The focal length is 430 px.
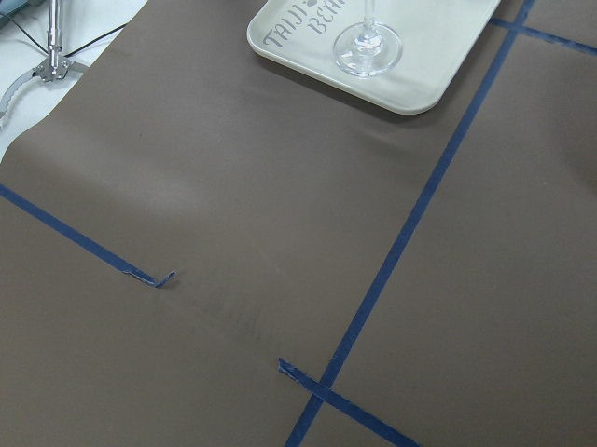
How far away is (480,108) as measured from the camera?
0.41 m

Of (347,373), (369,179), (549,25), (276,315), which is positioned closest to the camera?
(347,373)

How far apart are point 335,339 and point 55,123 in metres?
0.38

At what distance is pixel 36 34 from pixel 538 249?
2.278 feet

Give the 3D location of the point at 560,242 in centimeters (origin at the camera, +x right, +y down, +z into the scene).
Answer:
(21.2, 1.3, 35.1)

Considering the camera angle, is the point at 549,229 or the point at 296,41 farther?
the point at 296,41

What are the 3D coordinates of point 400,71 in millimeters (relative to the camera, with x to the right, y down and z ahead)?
(102, -156, 435)

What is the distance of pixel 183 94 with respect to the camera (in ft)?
1.52

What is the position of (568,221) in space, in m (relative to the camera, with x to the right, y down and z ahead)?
(0.222, -0.004, 0.357)

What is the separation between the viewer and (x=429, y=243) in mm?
365

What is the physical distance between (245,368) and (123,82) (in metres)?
0.34

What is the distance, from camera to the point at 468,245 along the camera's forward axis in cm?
36.0

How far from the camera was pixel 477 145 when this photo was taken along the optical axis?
0.39 m

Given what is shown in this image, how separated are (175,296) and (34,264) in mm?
147

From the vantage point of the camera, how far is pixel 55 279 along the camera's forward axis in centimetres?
39.9

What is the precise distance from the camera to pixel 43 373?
14.43 inches

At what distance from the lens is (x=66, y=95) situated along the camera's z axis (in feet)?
1.59

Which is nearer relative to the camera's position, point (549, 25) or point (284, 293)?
point (284, 293)

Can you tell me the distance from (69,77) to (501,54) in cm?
54.1

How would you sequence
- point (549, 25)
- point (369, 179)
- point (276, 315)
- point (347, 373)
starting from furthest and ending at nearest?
point (549, 25) > point (369, 179) > point (276, 315) > point (347, 373)

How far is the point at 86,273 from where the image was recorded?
39.7cm

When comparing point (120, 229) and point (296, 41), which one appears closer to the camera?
point (120, 229)

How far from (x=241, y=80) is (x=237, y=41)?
55mm
